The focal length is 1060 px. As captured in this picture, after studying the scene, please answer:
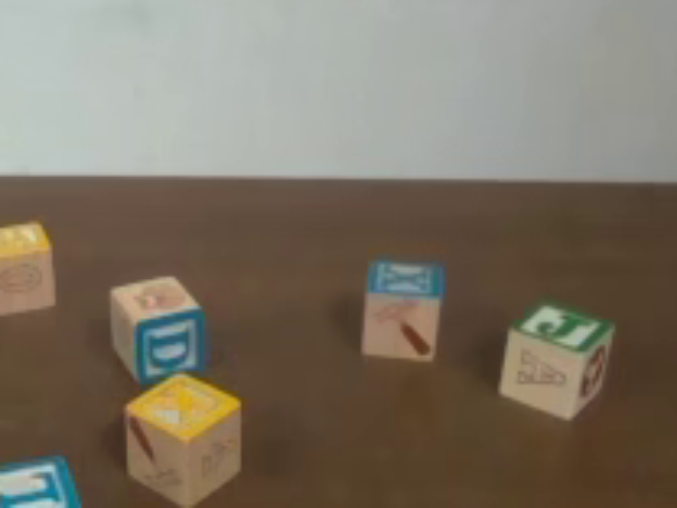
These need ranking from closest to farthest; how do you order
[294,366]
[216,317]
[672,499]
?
[672,499] < [294,366] < [216,317]

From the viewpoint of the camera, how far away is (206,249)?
1.804 feet

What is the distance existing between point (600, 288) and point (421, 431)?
153 mm

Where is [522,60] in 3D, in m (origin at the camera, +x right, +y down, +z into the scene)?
(0.096, -0.105, 0.613)

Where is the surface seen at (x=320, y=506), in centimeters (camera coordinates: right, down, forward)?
(-0.7, 8.9, 37.5)

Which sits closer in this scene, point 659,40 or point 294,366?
point 294,366

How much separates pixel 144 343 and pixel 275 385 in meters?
0.057

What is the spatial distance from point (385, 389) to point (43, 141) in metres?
0.287

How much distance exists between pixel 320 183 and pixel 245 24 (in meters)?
0.103

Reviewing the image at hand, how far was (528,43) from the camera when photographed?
2.000 ft

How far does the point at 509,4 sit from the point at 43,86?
26.0 centimetres

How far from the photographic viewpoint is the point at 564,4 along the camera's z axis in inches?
23.63

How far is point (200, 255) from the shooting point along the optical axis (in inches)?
21.33

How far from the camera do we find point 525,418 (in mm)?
431

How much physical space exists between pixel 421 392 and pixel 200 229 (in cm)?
18.0

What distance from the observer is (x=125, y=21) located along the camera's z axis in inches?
23.08

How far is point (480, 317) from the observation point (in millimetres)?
499

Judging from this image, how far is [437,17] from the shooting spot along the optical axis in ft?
1.965

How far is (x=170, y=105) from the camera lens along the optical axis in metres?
0.612

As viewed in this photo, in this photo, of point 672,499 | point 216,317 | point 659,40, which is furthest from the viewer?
point 659,40

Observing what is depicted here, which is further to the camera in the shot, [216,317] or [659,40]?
[659,40]

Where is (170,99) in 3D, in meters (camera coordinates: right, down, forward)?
(-0.098, -0.089, 0.610)
